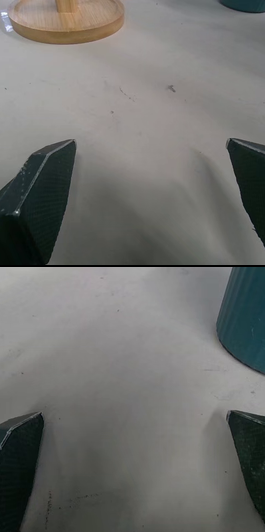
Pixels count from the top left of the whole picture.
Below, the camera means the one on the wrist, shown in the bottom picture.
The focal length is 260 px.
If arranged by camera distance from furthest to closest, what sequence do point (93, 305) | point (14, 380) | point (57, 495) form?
point (93, 305), point (14, 380), point (57, 495)

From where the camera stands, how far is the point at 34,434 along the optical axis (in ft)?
0.279

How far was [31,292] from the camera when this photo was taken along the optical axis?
0.172 metres

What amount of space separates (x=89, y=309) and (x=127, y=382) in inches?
2.63

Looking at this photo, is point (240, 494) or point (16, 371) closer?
point (240, 494)

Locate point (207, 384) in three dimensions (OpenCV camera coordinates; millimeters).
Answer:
(34, -7, 122)

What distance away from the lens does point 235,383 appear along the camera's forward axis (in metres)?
0.122

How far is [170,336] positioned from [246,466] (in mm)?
78

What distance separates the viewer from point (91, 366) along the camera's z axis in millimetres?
126

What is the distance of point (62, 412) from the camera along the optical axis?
108 millimetres

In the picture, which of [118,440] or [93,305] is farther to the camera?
[93,305]

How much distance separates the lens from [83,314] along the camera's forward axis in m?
0.155

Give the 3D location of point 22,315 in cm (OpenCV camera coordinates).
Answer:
(-6.7, -5.2, 15.3)

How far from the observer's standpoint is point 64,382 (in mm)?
118

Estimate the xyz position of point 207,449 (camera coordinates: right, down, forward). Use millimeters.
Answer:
(28, 18, 101)

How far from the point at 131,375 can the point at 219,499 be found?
6.3cm

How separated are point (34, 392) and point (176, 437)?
63mm

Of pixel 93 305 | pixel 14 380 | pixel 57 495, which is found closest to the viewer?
pixel 57 495

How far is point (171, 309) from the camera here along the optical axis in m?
0.161

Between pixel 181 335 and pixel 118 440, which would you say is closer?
pixel 118 440

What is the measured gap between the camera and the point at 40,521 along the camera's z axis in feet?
0.267

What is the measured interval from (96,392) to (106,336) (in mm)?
41
